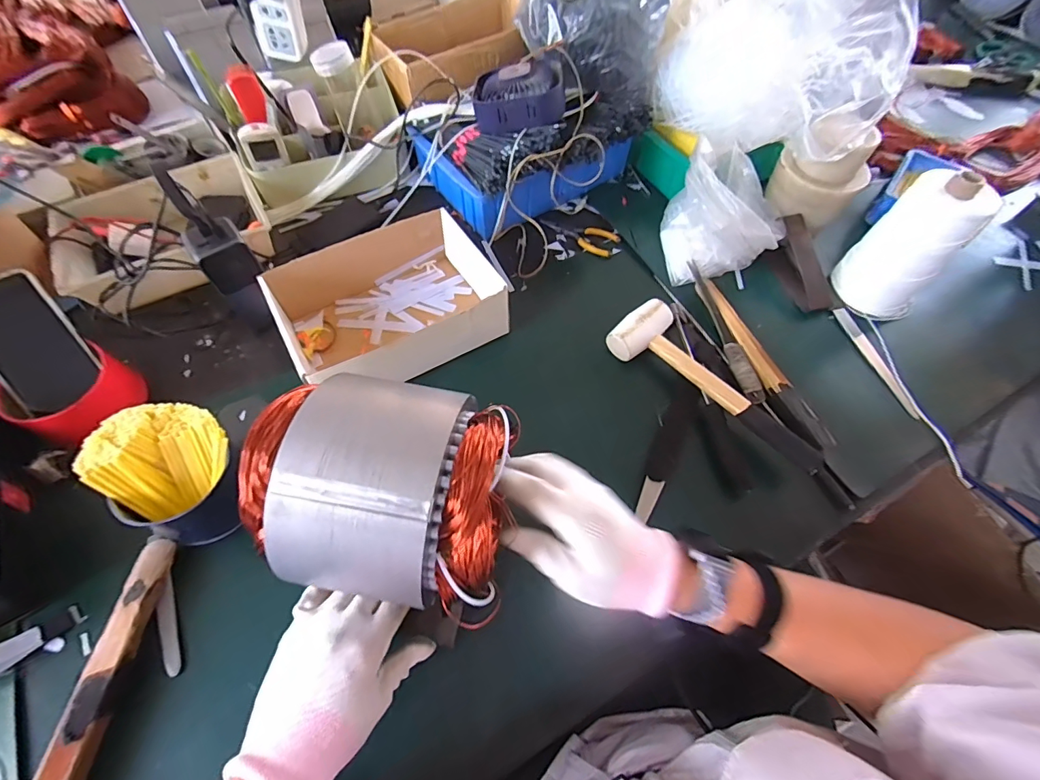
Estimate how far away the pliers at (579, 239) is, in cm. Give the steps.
Edge pixels: (540, 224), (621, 241)
Physical span parallel to the image plane ≈ 12.3 cm
Apparent span = √((621 - 540)² + (241 - 224)²) = 83 px
Focal length ≈ 460 px
Depth = focal length × physical span / apparent span = 460 × 12.3 / 83 = 68.2 cm
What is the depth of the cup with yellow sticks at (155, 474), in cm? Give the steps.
Edge pixels: (72, 472), (235, 472)
Physical span parallel to the image plane ≈ 15.1 cm
Apparent span = 235 - 72 = 163 px
Depth = focal length × physical span / apparent span = 460 × 15.1 / 163 = 42.6 cm
